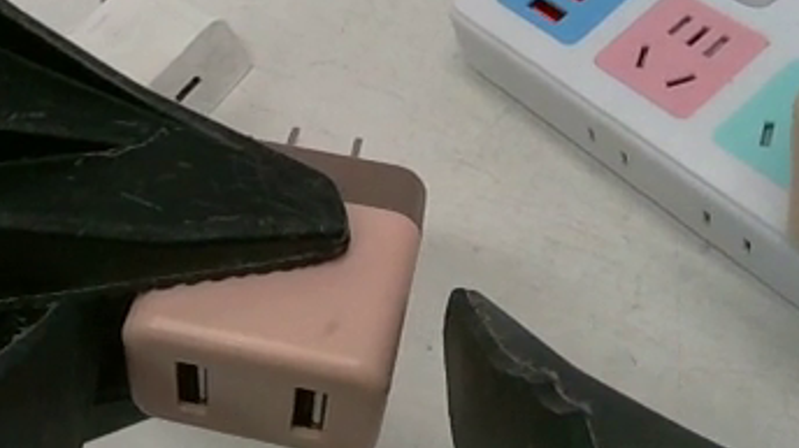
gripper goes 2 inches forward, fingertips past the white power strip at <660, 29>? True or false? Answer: false
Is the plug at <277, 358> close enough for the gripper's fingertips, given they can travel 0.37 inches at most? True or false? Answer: false
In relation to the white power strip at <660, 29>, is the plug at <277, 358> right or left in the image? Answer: left
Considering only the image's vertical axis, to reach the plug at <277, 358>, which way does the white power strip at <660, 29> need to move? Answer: down
